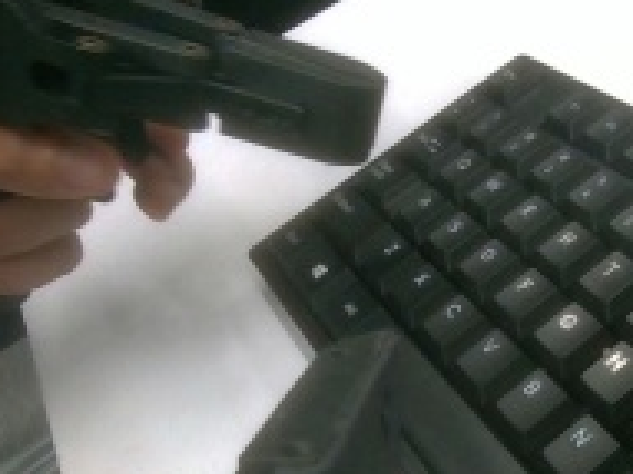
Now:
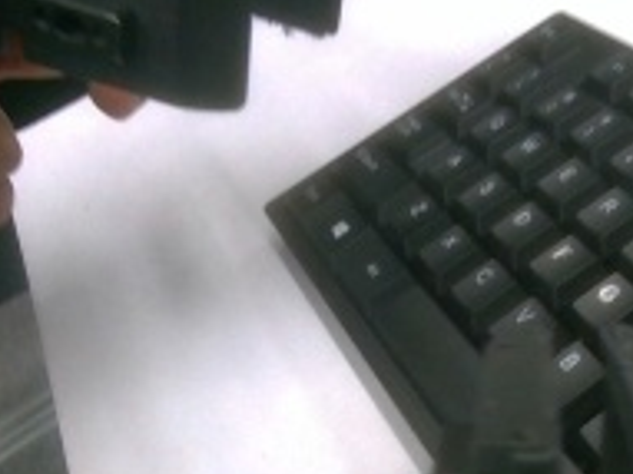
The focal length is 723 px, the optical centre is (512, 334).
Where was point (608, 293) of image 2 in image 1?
[567, 321]
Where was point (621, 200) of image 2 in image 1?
[578, 234]
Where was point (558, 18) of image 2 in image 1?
[519, 60]
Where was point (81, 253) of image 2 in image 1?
[76, 302]
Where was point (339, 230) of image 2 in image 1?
[318, 271]
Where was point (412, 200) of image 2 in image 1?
[386, 240]
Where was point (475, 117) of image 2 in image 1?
[443, 159]
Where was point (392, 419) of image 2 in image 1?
hidden
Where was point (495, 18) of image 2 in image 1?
[464, 60]
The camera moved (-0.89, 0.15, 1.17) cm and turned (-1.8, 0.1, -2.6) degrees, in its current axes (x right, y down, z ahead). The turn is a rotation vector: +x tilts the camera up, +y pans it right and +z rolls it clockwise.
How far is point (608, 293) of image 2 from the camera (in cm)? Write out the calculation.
Match in image 1: (567, 321)
Lens distortion: small
Without the rotation = (567, 321) rotated by (1.8, -0.1, 2.6) degrees = (567, 301)
Shift in x = 567 - 608 = -41 px
Pixels from centre = 567 - 512 = 55 px
Depth = (focal length * move right - pixels from centre * move ahead) / shift = (723 * (-0.89) - 55 * 1.17) / (-41) = (-643.47 - 64.35) / (-41) = -707.82 / (-41) = 17.3 cm
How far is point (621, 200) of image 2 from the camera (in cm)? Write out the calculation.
Match in image 1: (578, 234)
Lens distortion: small
Without the rotation = (578, 234) rotated by (1.8, -0.1, 2.6) degrees = (582, 214)
Shift in x = 582 - 621 = -39 px
Pixels from centre = 582 - 512 = 70 px
Depth = (focal length * move right - pixels from centre * move ahead) / shift = (723 * (-0.89) - 70 * 1.17) / (-39) = (-643.47 - 81.9) / (-39) = -725.37 / (-39) = 18.6 cm
